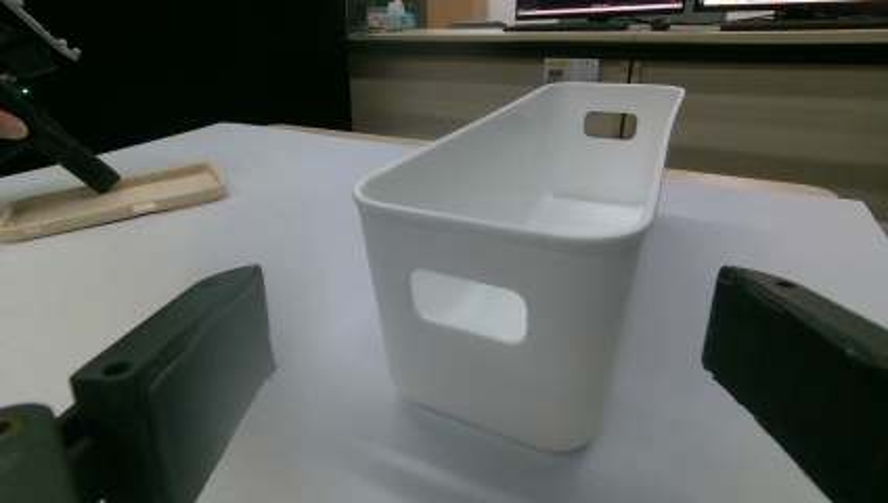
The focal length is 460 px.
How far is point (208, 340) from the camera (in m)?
0.067
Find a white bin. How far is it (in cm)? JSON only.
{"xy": [541, 254], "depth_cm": 12.5}
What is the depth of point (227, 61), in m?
1.578
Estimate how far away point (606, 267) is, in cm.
12.2
